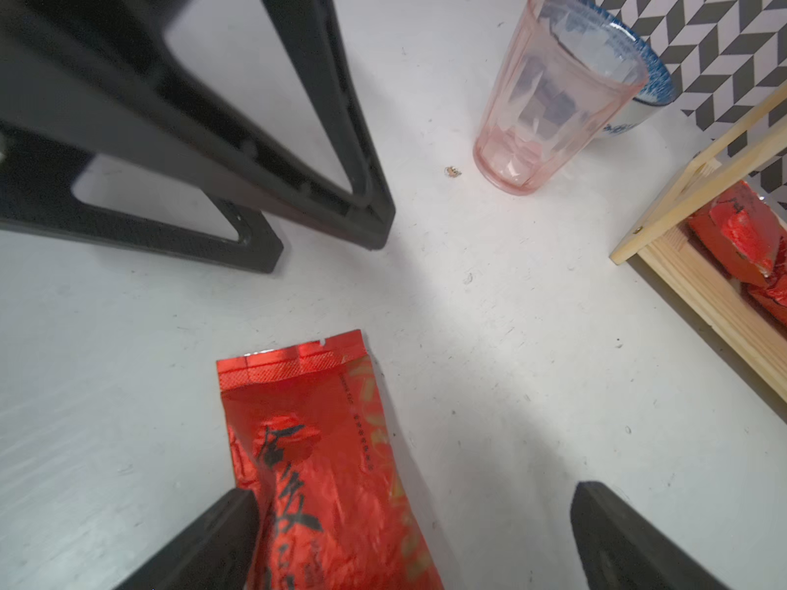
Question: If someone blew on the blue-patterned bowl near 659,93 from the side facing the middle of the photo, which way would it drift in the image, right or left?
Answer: Right.

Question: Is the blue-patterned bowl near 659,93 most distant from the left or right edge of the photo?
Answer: Left.

